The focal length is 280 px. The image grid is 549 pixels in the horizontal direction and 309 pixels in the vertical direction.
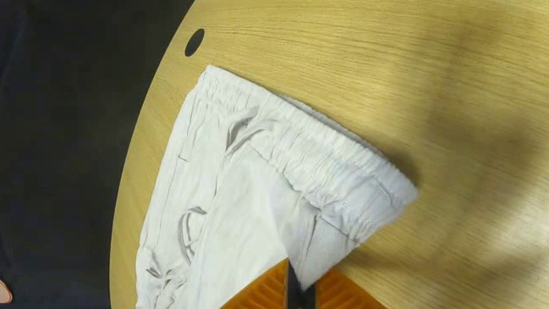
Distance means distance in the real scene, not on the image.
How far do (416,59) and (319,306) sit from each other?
6.45 inches

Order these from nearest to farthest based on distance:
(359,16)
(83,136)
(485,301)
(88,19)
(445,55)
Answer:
(485,301)
(445,55)
(359,16)
(88,19)
(83,136)

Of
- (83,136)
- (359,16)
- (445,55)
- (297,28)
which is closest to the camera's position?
(445,55)

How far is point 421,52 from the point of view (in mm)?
142

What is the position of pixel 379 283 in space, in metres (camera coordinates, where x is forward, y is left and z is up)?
(0.135, -0.060, -0.087)

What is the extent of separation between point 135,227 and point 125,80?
1.065ft

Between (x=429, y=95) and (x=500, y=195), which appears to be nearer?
(x=500, y=195)

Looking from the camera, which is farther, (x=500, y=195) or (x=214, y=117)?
(x=214, y=117)

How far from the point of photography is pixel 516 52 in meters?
0.096

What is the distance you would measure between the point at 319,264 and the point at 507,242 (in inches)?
3.91

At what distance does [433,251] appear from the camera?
4.66 inches

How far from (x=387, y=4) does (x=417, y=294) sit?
0.738 feet

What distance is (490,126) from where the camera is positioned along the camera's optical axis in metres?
0.108

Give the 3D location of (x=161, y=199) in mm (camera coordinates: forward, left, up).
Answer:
(332, 150, -67)

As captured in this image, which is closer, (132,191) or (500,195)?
(500,195)

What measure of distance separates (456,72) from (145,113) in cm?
52.1

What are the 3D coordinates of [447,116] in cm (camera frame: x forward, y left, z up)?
(12.7, -9.5, 2.4)

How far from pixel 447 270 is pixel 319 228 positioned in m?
0.078

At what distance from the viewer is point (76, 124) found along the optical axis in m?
0.442

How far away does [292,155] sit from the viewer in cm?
18.4

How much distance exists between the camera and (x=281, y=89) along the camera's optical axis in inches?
8.85

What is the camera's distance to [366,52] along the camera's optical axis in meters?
0.171

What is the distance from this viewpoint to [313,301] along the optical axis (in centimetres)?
9.8
